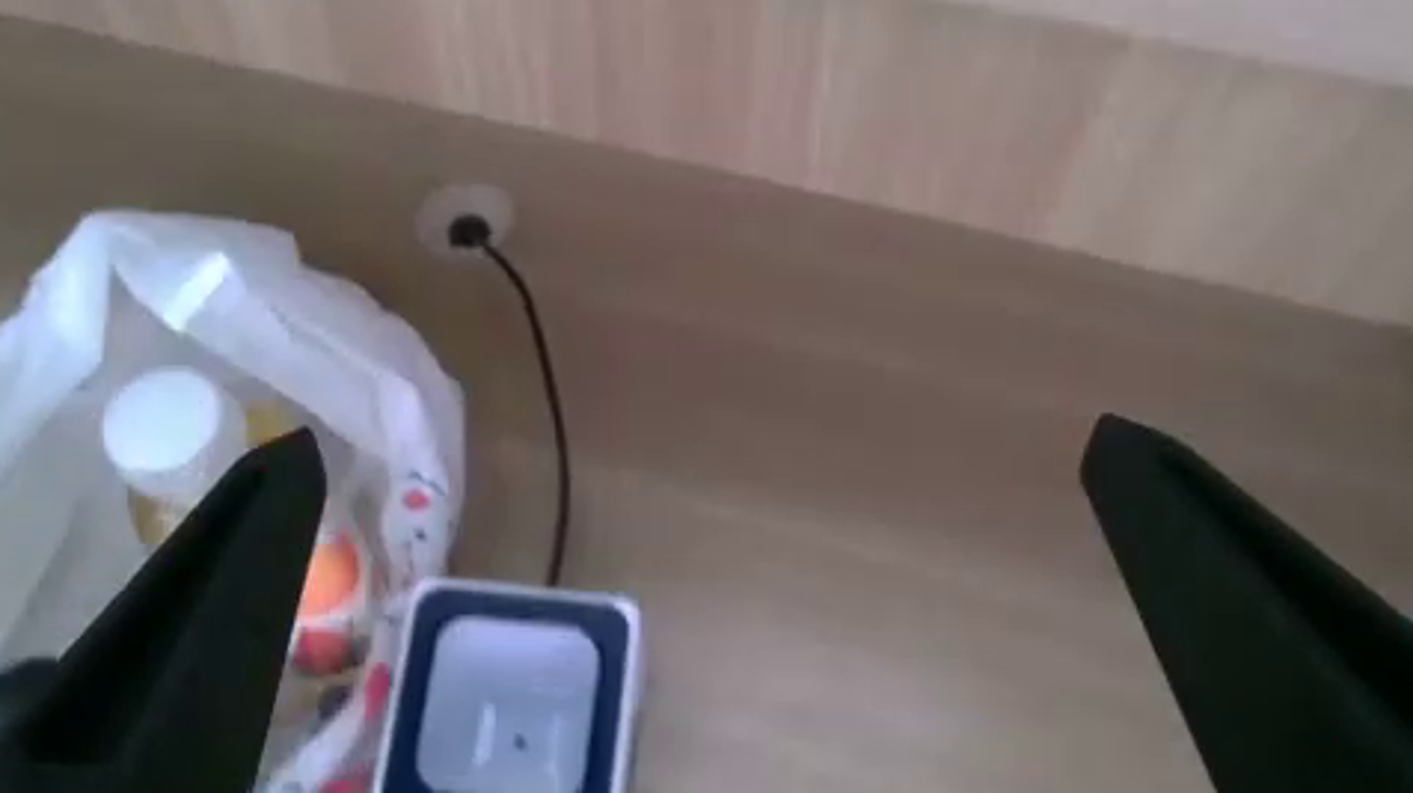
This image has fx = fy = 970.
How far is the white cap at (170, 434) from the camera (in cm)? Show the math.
Real size ≈ 4.4 cm
Opposite edges: (126, 479), (218, 387)
Size in pixels = √((218 - 126)² + (479 - 387)²) = 130 px
Distance = focal length · real size / size in pixels = 970 · 4.4 / 130 = 32.8 cm
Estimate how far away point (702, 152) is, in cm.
60.5
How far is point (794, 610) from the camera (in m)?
0.463
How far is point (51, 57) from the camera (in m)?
0.653
